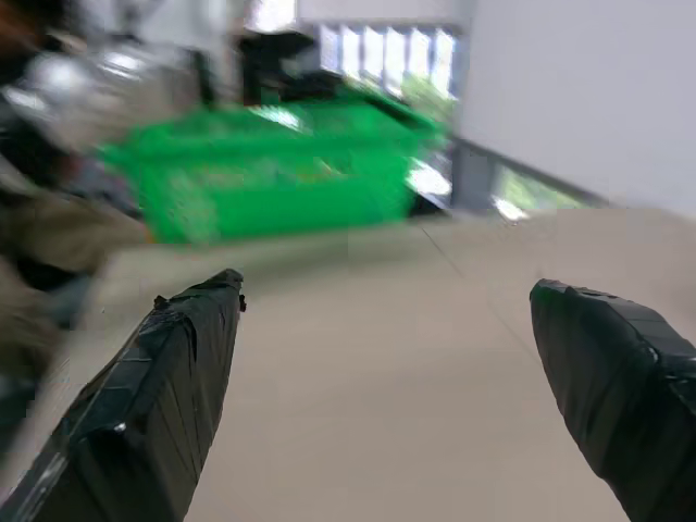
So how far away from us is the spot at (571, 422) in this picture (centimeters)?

roughly 8.4 centimeters

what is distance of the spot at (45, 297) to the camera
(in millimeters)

roughly 859 millimeters

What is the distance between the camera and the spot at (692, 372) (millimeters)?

roughly 59 millimeters

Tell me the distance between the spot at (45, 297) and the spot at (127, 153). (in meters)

roughly 0.636 meters

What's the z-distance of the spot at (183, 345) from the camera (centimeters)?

roughly 6.7 centimeters

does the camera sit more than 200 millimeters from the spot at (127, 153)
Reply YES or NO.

YES

